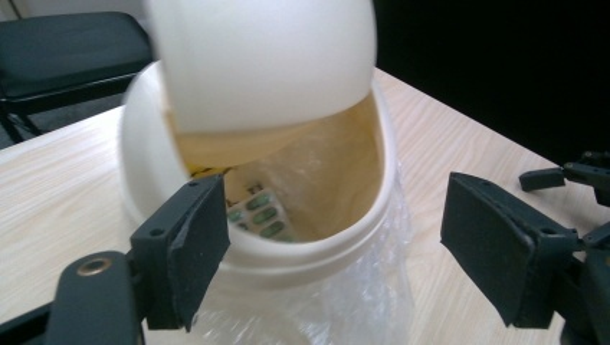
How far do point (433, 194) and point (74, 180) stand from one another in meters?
0.363

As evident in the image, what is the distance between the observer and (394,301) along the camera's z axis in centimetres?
25.4

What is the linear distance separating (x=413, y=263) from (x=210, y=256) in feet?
0.792

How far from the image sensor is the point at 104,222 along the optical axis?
0.267 m

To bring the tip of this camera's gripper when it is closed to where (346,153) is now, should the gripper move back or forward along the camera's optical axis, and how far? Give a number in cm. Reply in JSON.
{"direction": "forward", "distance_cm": 9.0}

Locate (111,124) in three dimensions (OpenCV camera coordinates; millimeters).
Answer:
(-216, -53, 347)

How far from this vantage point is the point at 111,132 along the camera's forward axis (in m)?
0.339

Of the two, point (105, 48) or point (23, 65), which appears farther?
point (105, 48)

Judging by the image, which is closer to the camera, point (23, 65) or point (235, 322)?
point (235, 322)

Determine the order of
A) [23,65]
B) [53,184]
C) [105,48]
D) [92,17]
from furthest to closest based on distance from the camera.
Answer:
[92,17] → [105,48] → [23,65] → [53,184]

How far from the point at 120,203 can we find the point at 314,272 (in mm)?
234

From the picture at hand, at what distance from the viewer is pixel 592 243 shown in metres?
0.264

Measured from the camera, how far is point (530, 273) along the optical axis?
0.065 metres

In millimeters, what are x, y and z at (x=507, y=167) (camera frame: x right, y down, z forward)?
(255, -6, 387)

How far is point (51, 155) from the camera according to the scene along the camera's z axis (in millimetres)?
307

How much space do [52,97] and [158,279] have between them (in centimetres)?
91.8

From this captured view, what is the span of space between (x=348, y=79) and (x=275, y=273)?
80 mm

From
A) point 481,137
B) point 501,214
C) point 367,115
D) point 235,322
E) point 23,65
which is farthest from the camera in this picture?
point 23,65

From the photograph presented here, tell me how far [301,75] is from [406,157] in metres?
0.293

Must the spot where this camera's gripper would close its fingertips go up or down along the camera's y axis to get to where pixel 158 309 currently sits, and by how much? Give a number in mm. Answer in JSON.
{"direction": "down", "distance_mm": 22}

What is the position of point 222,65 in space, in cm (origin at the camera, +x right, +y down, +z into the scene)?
(-2.6, -3.4, 10.0)

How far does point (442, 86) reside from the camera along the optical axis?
64.4cm

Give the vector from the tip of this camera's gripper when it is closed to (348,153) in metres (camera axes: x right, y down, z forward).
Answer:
(0.018, -0.019, 0.087)

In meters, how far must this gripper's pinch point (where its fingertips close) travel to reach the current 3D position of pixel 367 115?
0.071

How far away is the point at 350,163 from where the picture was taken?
20.1cm

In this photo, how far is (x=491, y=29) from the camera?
0.535m
